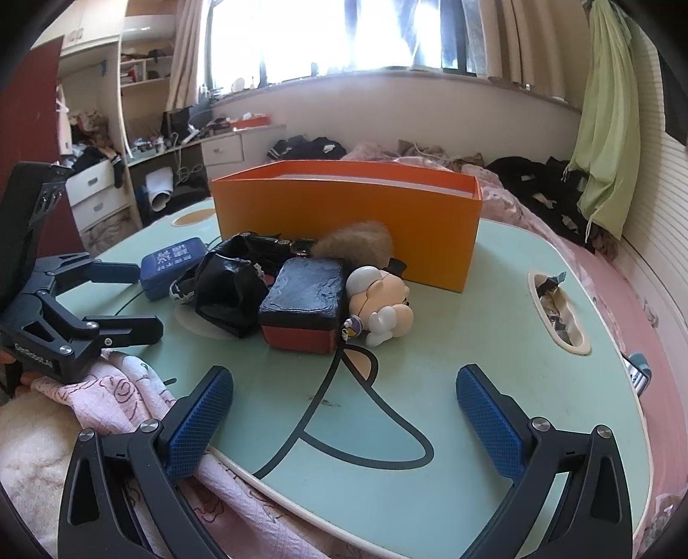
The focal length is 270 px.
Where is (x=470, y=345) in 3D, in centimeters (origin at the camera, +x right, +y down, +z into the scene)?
(7.1, 3.0, 13.4)

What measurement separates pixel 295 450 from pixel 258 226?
0.18m

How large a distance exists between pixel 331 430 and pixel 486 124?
149.1cm

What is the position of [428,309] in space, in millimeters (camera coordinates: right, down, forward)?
(54, 12, 162)

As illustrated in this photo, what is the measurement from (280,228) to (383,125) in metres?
1.39

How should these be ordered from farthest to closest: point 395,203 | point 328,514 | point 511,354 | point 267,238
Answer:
point 267,238, point 395,203, point 511,354, point 328,514

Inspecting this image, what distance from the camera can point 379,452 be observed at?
89 mm

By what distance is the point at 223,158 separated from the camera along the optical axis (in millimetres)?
1342

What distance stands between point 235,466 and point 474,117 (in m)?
1.53

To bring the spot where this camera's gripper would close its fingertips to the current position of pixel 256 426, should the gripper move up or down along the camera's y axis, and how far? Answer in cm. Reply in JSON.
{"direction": "down", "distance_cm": 2.1}

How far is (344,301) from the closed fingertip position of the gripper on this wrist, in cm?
3.2

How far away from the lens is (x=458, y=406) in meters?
0.10

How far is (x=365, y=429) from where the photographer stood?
9.8cm

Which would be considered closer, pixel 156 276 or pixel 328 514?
pixel 328 514

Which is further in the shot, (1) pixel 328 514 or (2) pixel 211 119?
(2) pixel 211 119

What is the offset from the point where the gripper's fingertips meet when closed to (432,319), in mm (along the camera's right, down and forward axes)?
(52, -19, 24)

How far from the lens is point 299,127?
144.9 centimetres

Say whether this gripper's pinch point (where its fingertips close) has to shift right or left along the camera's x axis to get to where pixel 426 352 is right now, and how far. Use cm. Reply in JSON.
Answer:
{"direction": "right", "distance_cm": 4.3}

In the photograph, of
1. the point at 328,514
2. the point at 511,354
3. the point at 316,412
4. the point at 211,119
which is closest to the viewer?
the point at 328,514

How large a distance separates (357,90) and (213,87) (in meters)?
1.27

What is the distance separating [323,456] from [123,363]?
0.11 m

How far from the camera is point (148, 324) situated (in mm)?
126

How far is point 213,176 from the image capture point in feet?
4.74

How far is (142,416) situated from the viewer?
0.254 feet

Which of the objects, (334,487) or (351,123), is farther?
(351,123)

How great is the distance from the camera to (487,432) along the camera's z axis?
75 millimetres

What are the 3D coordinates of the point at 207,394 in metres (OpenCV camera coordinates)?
(-0.051, 0.039, 0.084)
